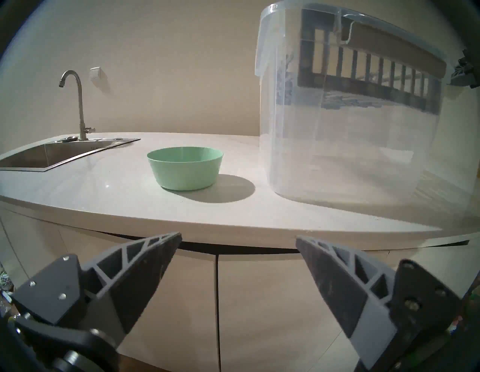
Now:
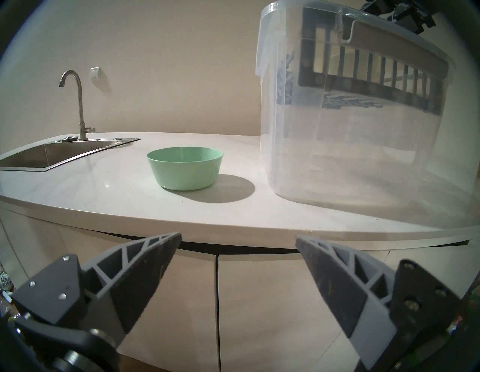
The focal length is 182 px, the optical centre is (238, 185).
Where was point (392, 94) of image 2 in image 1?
[390, 94]
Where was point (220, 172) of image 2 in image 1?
[220, 172]
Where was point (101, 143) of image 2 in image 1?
[101, 143]
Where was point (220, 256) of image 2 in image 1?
[220, 256]
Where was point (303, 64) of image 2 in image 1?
[302, 65]
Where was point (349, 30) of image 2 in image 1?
[347, 31]
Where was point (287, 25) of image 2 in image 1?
[287, 26]
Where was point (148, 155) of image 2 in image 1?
[149, 155]
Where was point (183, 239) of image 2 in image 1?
[183, 239]
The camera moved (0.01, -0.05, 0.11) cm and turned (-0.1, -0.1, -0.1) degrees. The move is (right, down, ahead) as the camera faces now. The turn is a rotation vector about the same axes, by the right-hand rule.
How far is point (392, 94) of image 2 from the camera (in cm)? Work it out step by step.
Match in image 1: (390, 94)
Lens distortion: too large to triangulate
Estimated depth ≈ 17.8 cm
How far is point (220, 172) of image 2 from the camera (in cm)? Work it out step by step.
Match in image 1: (220, 172)
Lens distortion: small
Without the rotation = (220, 172) rotated by (0.1, 0.1, 0.1) degrees = (220, 172)
Parallax in x = 220 − 220 = 0 px, too small to triangulate
Estimated depth ≈ 36.1 cm
